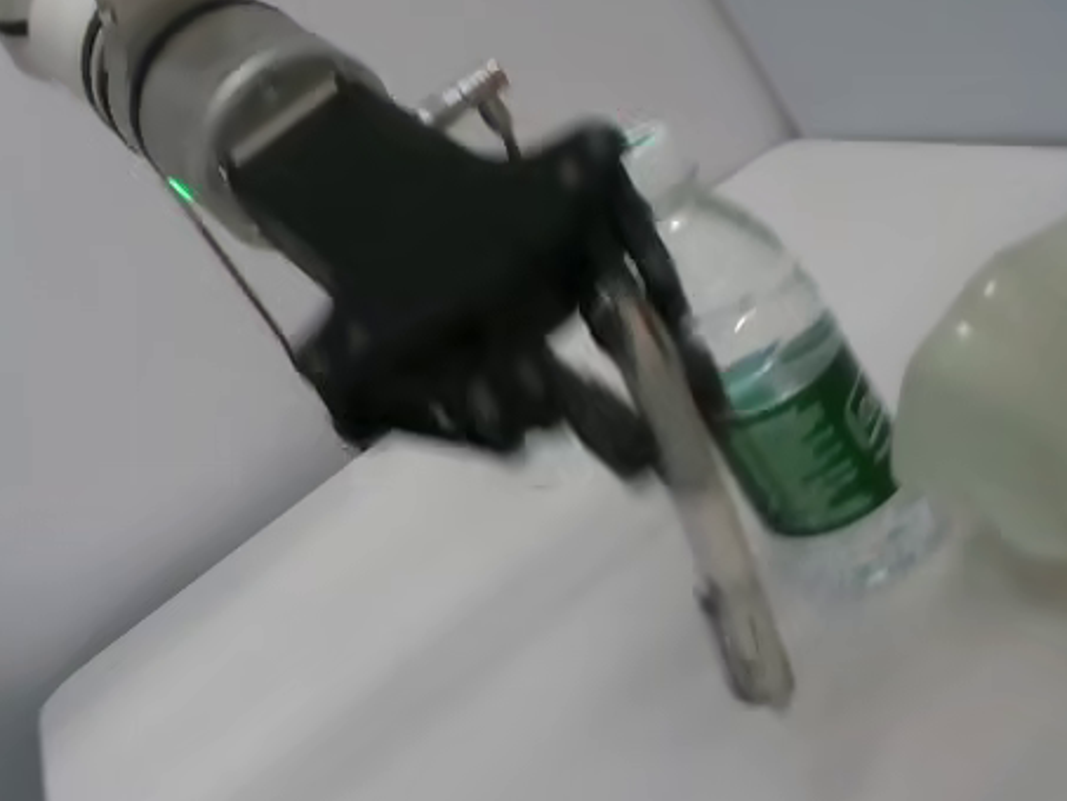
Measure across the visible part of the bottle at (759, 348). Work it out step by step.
Real span: about 18.0 cm
Endpoints: (649, 123), (875, 584)
Span in pixels = sqrt((875 - 649)^2 + (584 - 123)^2) = 513 px
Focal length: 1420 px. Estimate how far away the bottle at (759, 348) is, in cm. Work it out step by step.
Depth = focal length * real span / span in pixels = 1420 * 18.0 / 513 = 49.8 cm
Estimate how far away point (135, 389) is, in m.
0.886
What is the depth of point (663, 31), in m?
0.911
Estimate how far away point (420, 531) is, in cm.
74.9
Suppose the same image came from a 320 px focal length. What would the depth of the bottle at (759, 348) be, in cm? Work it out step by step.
Depth = focal length * real span / span in pixels = 320 * 18.0 / 513 = 11.2 cm
